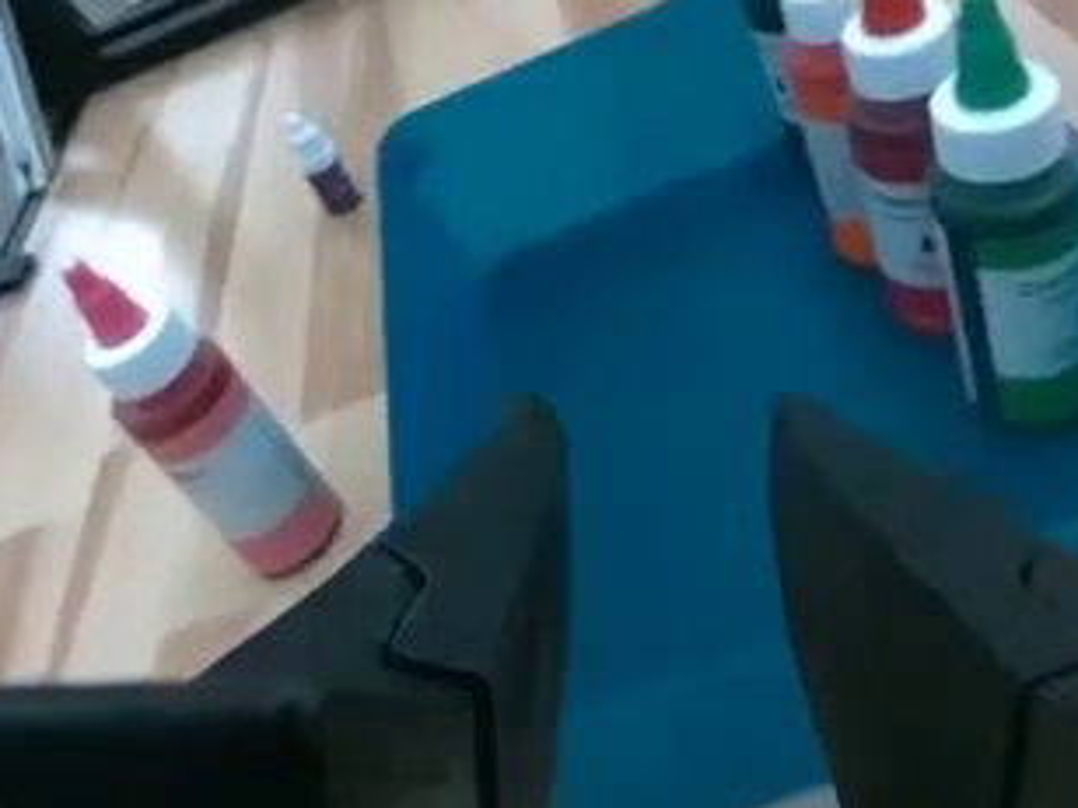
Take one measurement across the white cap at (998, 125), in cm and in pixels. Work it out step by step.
Actual size ~ 2.6 cm
Opposite edges: (935, 138), (1062, 112)
Size in the image = sqrt((1062 - 935)**2 + (138 - 112)**2) = 130 px
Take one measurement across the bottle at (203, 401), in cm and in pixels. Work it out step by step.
Actual size ~ 3.2 cm
Opposite edges: (149, 451), (237, 371)
Size in the image = sqrt((237 - 149)**2 + (451 - 371)**2) = 119 px
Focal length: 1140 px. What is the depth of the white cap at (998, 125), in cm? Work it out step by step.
Depth = focal length * actual size / size in the image = 1140 * 2.6 / 130 = 22.8 cm
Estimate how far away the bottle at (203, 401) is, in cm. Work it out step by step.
Depth = focal length * actual size / size in the image = 1140 * 3.2 / 119 = 30.7 cm
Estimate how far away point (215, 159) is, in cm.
61.4
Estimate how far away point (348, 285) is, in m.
0.473
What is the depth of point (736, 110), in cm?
42.6
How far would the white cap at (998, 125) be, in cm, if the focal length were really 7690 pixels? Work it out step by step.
Depth = focal length * actual size / size in the image = 7690 * 2.6 / 130 = 153.8 cm
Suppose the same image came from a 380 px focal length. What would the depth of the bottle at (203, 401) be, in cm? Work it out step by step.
Depth = focal length * actual size / size in the image = 380 * 3.2 / 119 = 10.2 cm
